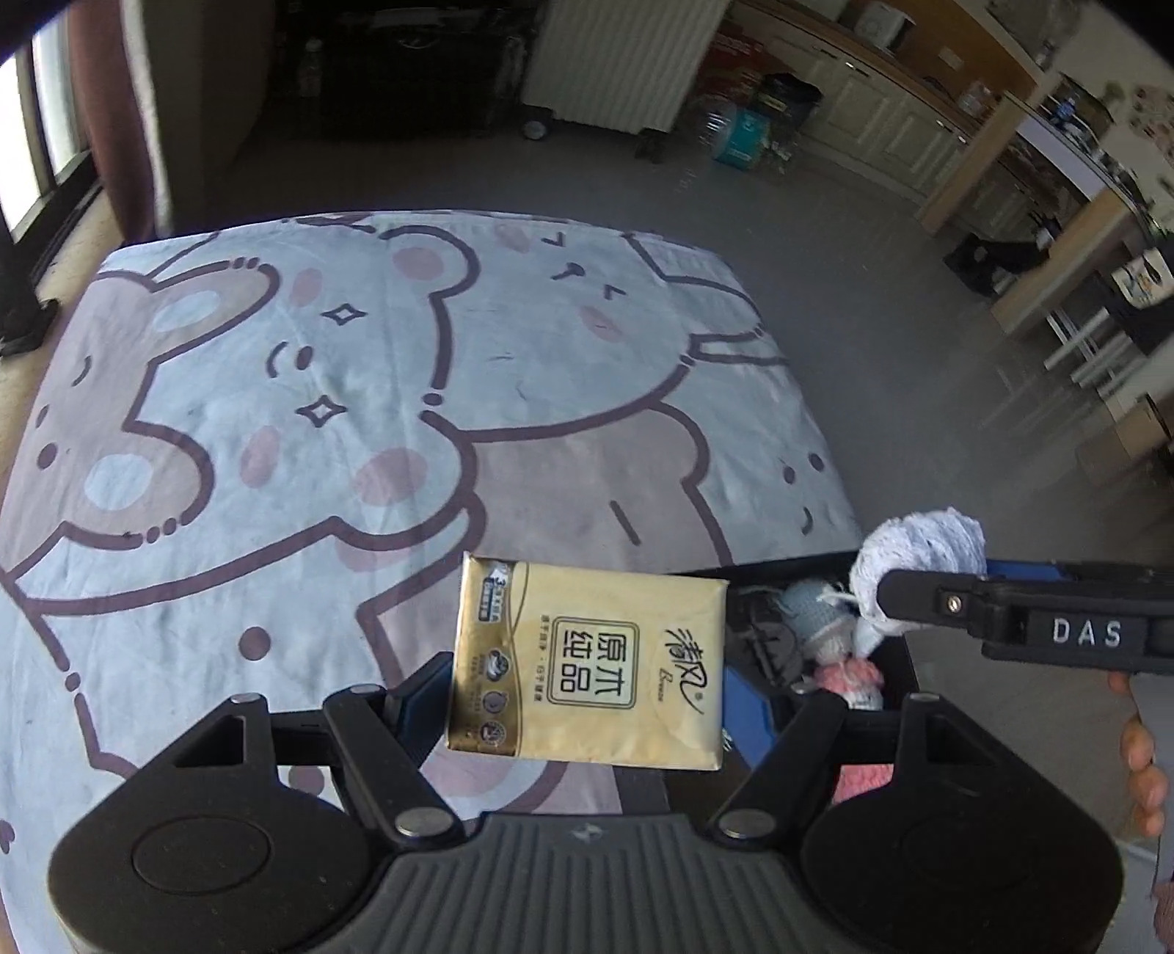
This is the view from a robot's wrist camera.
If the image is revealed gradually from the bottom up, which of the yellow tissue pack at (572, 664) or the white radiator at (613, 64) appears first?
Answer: The yellow tissue pack.
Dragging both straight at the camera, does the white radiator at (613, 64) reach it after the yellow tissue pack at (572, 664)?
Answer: Yes.
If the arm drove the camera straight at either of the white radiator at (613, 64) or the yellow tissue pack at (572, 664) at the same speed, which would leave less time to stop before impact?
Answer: The yellow tissue pack.
